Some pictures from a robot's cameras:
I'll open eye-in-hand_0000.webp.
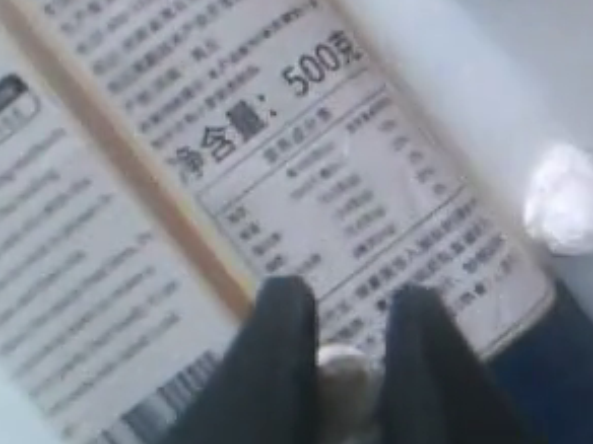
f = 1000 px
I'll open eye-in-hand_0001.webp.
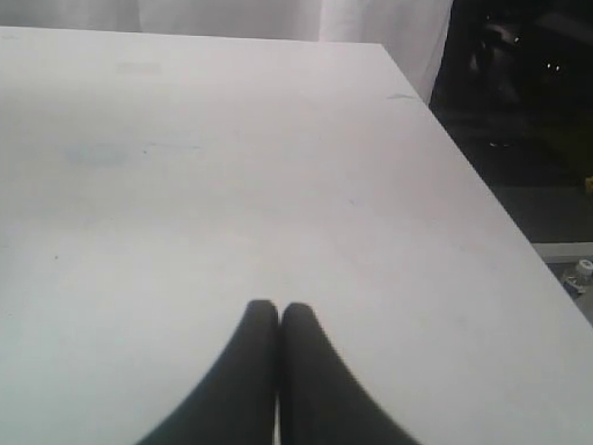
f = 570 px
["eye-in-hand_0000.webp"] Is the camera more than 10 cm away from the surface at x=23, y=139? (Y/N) Y
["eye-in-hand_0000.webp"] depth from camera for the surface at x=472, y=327 17.1 cm
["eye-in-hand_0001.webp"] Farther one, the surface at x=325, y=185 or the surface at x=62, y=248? the surface at x=325, y=185
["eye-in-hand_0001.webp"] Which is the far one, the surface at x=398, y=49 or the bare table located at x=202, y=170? the surface at x=398, y=49
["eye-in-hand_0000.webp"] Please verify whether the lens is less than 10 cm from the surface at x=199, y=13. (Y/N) N
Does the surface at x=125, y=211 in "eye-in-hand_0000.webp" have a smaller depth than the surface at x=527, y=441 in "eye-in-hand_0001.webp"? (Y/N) Y
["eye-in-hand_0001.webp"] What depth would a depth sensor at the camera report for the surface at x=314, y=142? 51.6 cm
